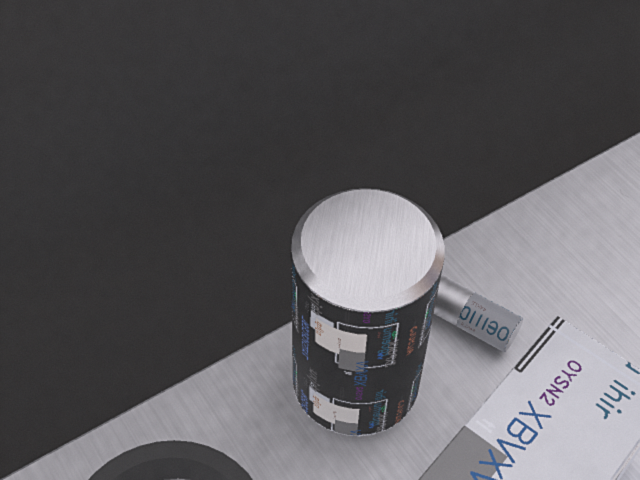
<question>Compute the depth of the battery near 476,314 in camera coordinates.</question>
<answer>The battery near 476,314 sits about 52 cm away.</answer>
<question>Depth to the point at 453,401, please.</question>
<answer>I'd estimate 51 cm.</answer>
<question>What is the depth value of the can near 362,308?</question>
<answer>It's 41 cm away.</answer>
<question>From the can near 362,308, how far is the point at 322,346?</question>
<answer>My estimate is 4 cm.</answer>
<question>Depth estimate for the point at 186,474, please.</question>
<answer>The depth is 48 cm.</answer>
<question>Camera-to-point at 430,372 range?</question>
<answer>I'd say 53 cm.</answer>
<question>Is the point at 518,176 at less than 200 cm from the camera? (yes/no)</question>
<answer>yes</answer>
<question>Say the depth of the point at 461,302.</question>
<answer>The depth is 53 cm.</answer>
